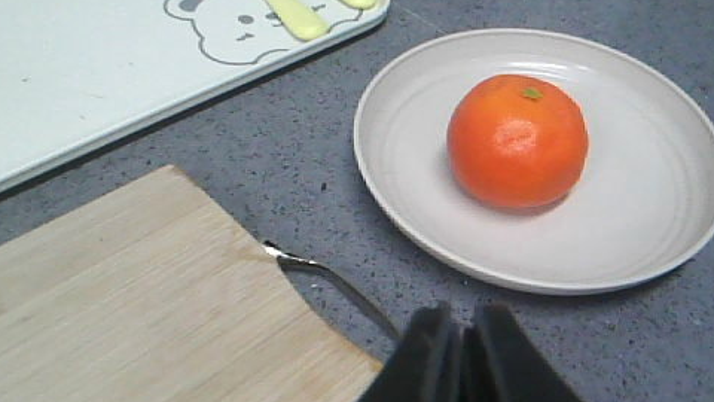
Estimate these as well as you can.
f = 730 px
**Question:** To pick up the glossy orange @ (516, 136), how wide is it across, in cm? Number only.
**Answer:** 7.0

